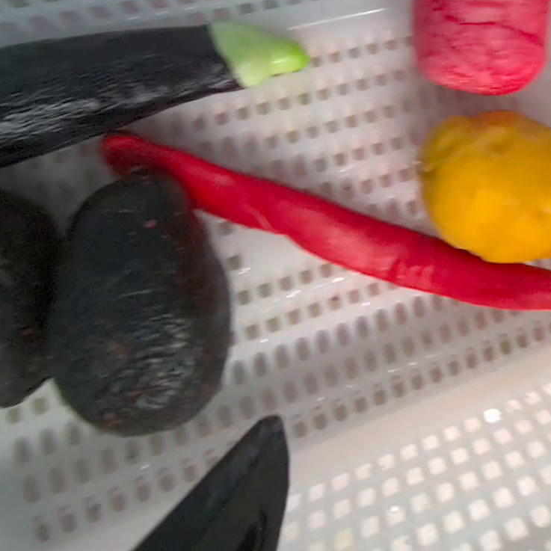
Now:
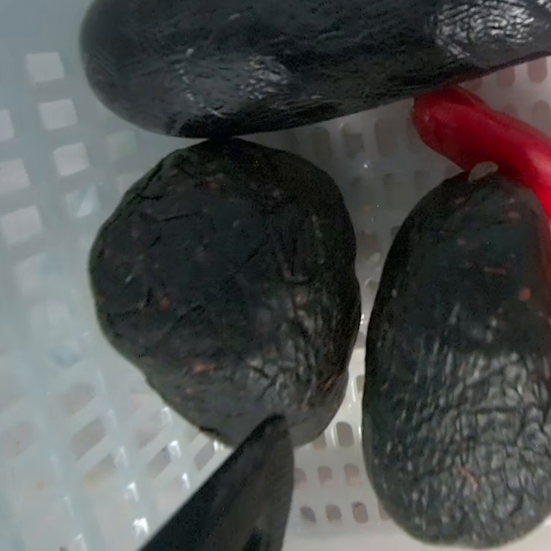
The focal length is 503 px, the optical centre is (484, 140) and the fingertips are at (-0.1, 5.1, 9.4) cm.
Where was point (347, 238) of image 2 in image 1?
[49, 237]
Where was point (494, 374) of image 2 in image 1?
[134, 273]
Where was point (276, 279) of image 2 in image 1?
out of view
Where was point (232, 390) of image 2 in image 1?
out of view
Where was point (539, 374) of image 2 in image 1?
[170, 272]
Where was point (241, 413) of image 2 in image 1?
out of view
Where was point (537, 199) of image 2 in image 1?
[186, 188]
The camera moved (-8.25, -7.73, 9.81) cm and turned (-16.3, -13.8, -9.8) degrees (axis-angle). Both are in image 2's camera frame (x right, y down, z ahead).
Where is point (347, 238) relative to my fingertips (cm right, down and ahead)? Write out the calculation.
Same point in image 1: (49, 237)
Lens distortion: small
Without the rotation = (49, 237) rotated by (16.3, 13.8, 9.8) degrees = (228, 34)
Disparity in y = 34 − 238 = -204 px
Pixels from centre = 34 − 140 = -106 px
Depth = (focal length × move down − pixels from centre × move ahead) ÷ disparity = (503 × (-7.73) − (-106) × 9.81) ÷ (-204) = (-3888.19 − (-1039.86)) ÷ (-204) = -2848.33 ÷ (-204) = 14.0 cm
Right of the camera ≈ -3.8 cm
Down from the camera ≈ 2.5 cm
Offset = (right, down, depth) − fingertips = (-3.8, 2.5, 14.0) − (-0.1, 5.1, 9.4) = (-3.7, -2.6, 4.6) cm
Is that point where the fingertips would close? no
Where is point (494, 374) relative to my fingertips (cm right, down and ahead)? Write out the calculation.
Same point in image 1: (134, 273)
Lens distortion: small
Without the rotation = (134, 273) rotated by (16.3, 13.8, 9.8) degrees = (291, 77)
Disparity in y = 77 − 374 = -297 px
Pixels from centre = 77 − 140 = -63 px
Depth = (focal length × move down − pixels from centre × move ahead) ÷ disparity = (503 × (-7.73) − (-63) × 9.81) ÷ (-297) = (-3888.19 − (-618.03)) ÷ (-297) = -3270.16 ÷ (-297) = 11.0 cm
Right of the camera ≈ 0.2 cm
Down from the camera ≈ 4.8 cm
Offset = (right, down, depth) − fingertips = (0.2, 4.8, 11.0) − (-0.1, 5.1, 9.4) = (0.3, -0.3, 1.6) cm
Is that point where the fingertips would close? no
